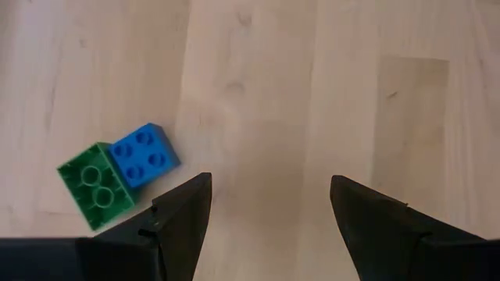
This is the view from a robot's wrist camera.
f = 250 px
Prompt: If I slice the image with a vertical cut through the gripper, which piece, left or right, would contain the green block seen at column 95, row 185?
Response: left

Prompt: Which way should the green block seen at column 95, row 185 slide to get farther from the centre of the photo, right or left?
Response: left

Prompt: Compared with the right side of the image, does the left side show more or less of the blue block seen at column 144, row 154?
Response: more

